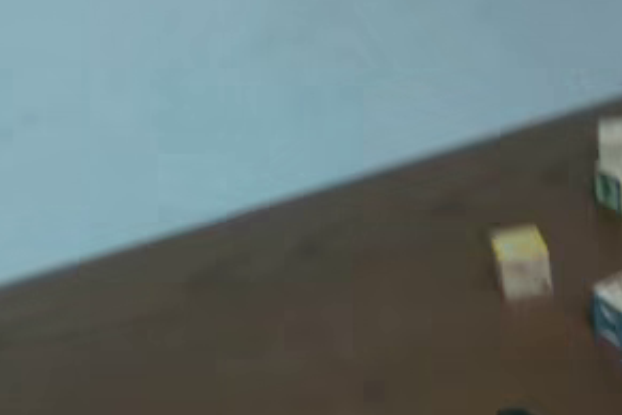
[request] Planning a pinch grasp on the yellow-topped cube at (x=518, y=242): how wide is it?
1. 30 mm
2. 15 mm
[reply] 1
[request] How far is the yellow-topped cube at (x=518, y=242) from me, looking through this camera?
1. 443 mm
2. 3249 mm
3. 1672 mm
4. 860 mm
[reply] 1
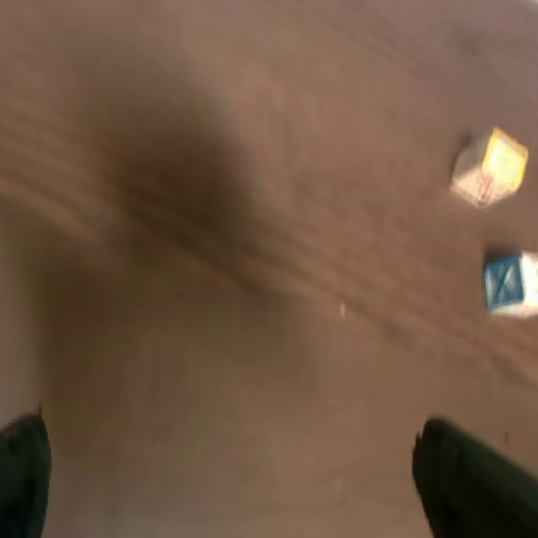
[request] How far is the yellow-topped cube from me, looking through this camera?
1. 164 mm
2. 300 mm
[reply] 2
